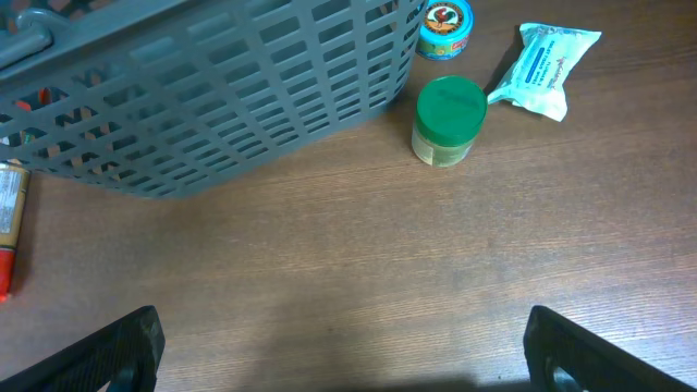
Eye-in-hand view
From the camera's view, is it untrue that the green-lidded jar is not to the right of the white-green packet at pixel <558, 45>? Answer: no
Suppose the image is rotated 180 degrees. Which of the white-green packet at pixel <558, 45> or the green-lidded jar would end up nearer the top edge? Answer: the green-lidded jar
For an observer opposite the camera and looking at it, does the white-green packet at pixel <558, 45> appear to the left of the green-lidded jar? Answer: yes
